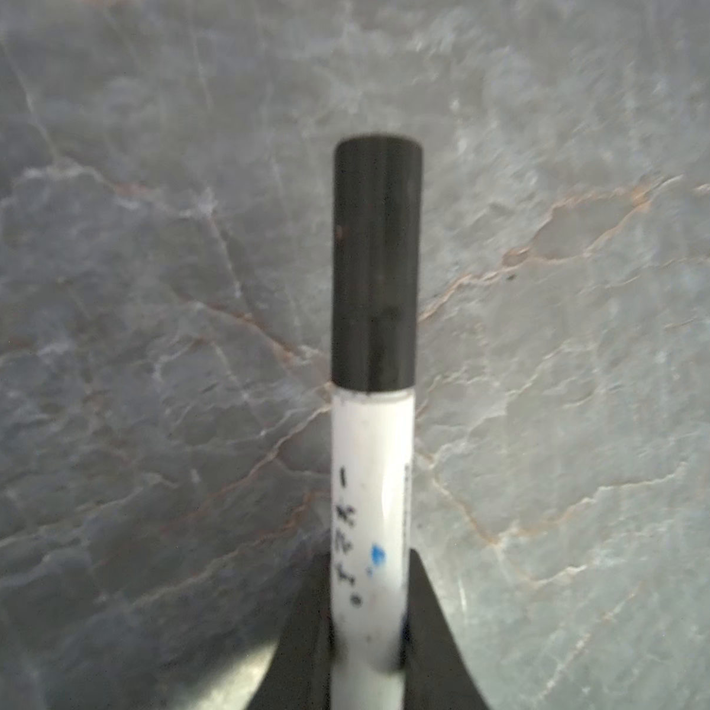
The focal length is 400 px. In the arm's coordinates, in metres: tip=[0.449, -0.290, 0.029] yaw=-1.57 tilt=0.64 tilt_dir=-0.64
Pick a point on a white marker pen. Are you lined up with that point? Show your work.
White marker pen: at (382, 568)
Spot straight below the gripper: (353, 580)
Gap right in the image: about -0.006 m (as if seen from straight overhead; perspective puts the point's pixel right of the landing spot)
Gap up in the image: about 0.013 m
Image right, in the arm's axes = (cos(yaw), sin(yaw)) = (cos(-1.57), sin(-1.57)) = (0.001, -1.000)
Image up, in the arm's axes = (-sin(yaw), cos(yaw)) = (1.000, 0.001)
Move = gap right * image right + gap up * image up = -0.006 * (0.001, -1.000) + 0.013 * (1.000, 0.001) = (0.013, 0.006) m
New position = tip + move = (0.449, -0.290) + (0.013, 0.006) = (0.462, -0.284) m
Length of the move = sqrt(0.013^2 + 0.006^2) = 0.014 m
Lined up (within 0.02 m)? 0.014 < 0.02, so yes
